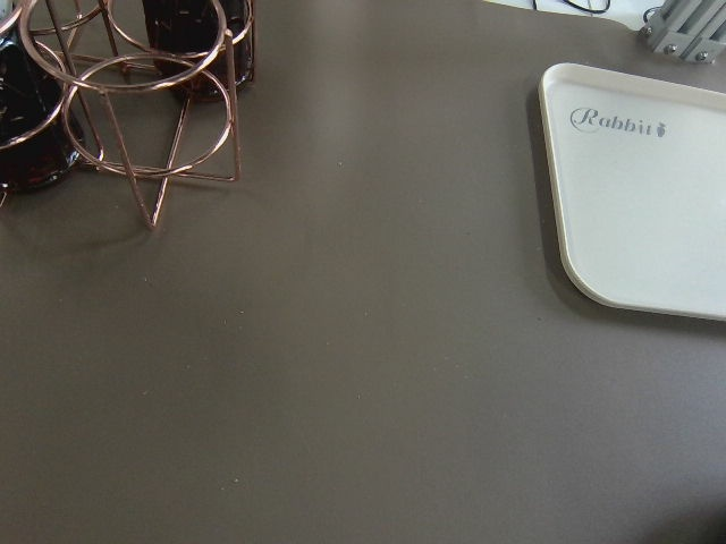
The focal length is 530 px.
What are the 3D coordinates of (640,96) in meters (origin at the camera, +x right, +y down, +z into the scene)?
(0.240, -0.155, 0.457)

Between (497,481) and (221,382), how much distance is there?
16.0cm

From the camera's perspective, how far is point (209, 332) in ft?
0.98

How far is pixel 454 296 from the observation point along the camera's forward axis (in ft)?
1.10

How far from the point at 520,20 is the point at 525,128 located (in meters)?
0.13

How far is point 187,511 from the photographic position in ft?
0.84

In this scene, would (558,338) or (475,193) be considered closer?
(558,338)

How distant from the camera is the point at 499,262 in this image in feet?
1.16

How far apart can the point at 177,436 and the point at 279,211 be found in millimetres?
149

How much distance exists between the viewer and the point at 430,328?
12.74 inches

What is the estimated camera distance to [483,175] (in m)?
0.39

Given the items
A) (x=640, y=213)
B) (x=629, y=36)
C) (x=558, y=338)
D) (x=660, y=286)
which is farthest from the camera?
(x=629, y=36)

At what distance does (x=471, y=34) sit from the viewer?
17.96 inches

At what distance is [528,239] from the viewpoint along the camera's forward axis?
36.7cm

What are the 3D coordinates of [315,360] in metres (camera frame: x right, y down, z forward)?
(-0.027, 0.049, 0.301)

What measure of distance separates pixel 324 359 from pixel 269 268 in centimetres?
6.7

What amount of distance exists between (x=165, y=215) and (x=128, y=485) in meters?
0.16

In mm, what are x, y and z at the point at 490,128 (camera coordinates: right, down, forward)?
(98, -114, 409)

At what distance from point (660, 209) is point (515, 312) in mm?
161

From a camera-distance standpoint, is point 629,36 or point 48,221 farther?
point 629,36

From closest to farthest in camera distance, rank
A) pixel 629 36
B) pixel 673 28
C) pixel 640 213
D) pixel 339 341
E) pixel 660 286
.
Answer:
pixel 339 341
pixel 660 286
pixel 640 213
pixel 673 28
pixel 629 36

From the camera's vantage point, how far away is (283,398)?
289 mm

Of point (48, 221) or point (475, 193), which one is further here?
point (475, 193)
